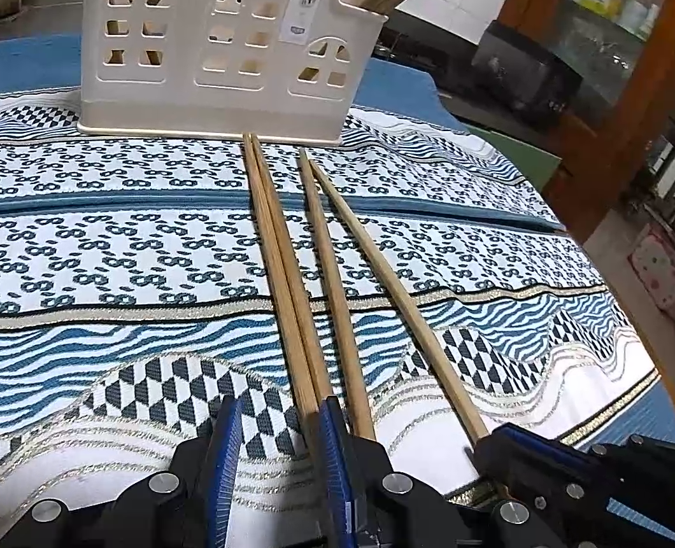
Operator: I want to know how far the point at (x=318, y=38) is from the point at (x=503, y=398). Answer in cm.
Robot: 23.1 centimetres.
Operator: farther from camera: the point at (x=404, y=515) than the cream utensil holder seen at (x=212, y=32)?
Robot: No.
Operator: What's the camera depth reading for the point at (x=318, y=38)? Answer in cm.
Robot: 21.7 centimetres.
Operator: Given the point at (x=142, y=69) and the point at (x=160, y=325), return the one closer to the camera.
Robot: The point at (x=160, y=325).
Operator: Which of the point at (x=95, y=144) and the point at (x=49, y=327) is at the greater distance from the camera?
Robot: The point at (x=95, y=144).
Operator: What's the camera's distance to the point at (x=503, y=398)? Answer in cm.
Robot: 17.5 centimetres.
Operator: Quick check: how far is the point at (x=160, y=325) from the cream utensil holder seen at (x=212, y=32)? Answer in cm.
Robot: 17.0 centimetres.
